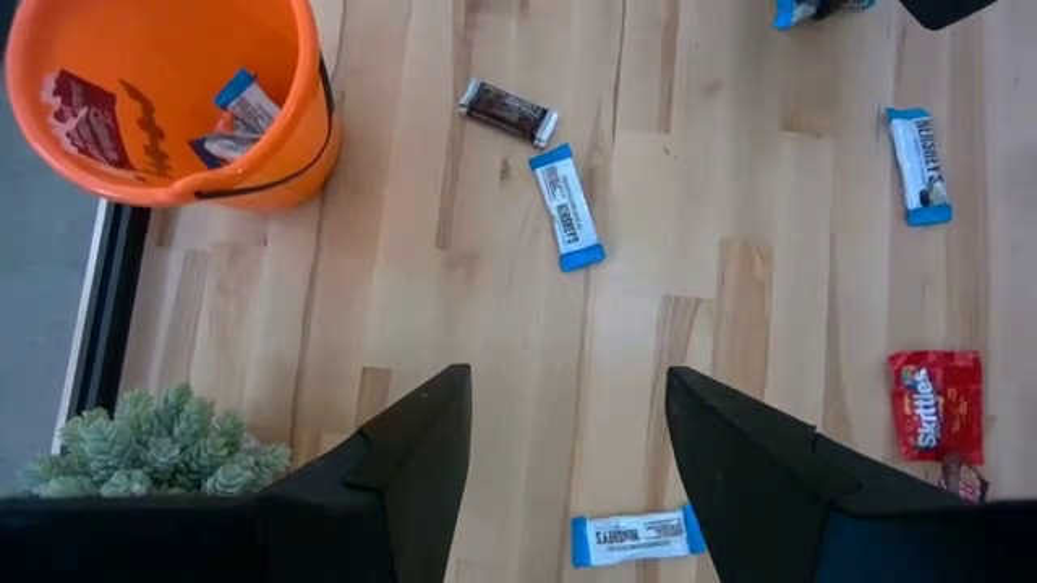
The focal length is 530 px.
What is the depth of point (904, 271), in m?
0.41
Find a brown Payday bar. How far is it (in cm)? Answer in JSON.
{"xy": [491, 106], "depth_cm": 41.6}
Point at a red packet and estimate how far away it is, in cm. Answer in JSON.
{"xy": [937, 374], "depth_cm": 39.1}
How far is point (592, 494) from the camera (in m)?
0.39
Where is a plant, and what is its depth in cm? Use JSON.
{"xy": [170, 447], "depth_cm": 29.2}
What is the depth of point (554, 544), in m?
0.39
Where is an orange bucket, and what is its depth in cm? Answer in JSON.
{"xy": [120, 65], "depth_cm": 34.0}
